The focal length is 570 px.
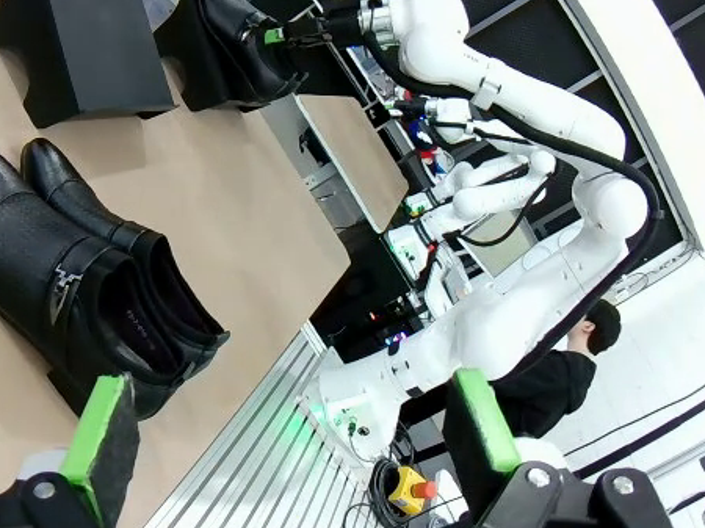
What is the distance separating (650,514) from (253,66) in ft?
3.00

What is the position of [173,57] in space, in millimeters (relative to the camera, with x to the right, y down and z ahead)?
(-305, -356, 898)

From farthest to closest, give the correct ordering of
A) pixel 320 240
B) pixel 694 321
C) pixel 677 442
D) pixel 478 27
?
pixel 478 27, pixel 694 321, pixel 677 442, pixel 320 240

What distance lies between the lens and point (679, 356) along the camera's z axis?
9.575 feet

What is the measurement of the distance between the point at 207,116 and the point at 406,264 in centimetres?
132.5

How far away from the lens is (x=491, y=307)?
3.113 ft

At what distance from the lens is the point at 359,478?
105.1 centimetres

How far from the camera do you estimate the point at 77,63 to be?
525mm

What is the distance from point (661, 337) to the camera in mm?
3229

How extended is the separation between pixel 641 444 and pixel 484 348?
1.120 feet

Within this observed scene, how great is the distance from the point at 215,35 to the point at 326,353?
2.273 ft

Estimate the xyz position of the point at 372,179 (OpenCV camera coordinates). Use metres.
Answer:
(0.083, -0.348, 2.329)

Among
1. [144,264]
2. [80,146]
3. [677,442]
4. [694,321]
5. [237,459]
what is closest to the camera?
[144,264]

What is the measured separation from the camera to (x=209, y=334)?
476mm

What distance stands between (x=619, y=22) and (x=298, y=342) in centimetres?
365.8

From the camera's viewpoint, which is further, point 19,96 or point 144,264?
point 19,96

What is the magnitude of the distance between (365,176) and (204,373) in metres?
1.78

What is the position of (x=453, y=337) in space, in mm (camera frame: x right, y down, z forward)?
(181, 132, 1001)

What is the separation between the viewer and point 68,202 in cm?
46.3

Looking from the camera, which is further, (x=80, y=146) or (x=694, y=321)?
(x=694, y=321)

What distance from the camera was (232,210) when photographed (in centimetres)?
85.3

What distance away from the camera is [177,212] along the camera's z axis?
2.343 feet

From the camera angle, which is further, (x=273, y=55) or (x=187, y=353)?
(x=273, y=55)
